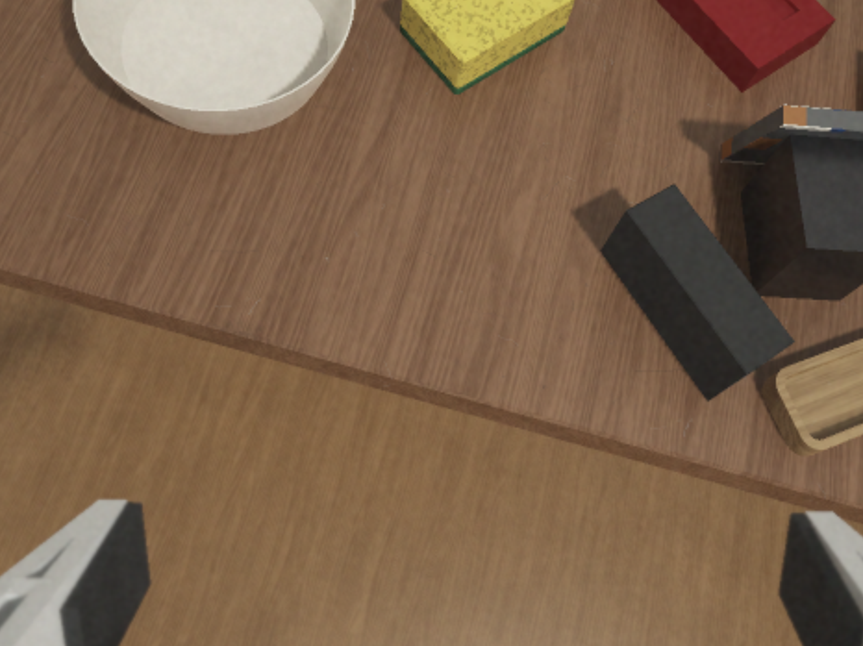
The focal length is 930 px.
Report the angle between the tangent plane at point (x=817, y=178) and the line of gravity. 90 deg
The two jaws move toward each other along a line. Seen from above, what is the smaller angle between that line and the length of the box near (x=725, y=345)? 56 deg
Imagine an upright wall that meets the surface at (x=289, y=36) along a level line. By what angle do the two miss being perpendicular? 0 deg
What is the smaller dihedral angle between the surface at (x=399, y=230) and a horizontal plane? 0 deg
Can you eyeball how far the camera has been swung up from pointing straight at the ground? 20 deg
